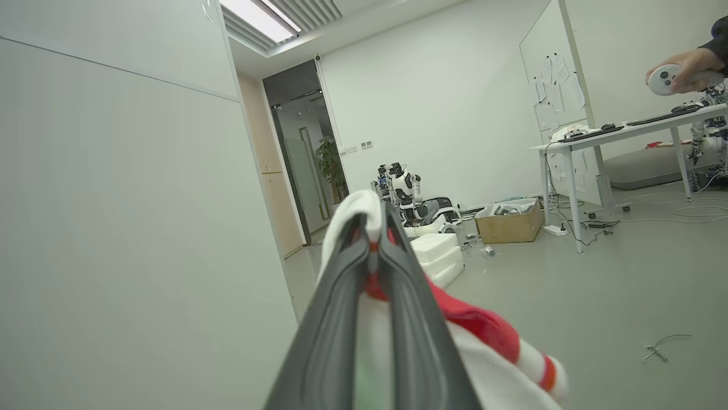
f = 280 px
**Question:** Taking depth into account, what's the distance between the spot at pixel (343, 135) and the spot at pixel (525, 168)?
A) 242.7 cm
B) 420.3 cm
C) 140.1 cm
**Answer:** A

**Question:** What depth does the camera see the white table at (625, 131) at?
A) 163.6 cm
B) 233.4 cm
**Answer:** A

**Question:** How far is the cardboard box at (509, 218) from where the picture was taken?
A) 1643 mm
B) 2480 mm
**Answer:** B

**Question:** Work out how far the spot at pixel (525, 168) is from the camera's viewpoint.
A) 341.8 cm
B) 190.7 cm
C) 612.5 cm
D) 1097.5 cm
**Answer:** A

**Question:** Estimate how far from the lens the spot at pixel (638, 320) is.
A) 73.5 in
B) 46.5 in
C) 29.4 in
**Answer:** B

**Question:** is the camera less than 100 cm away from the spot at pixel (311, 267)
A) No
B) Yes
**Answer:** A

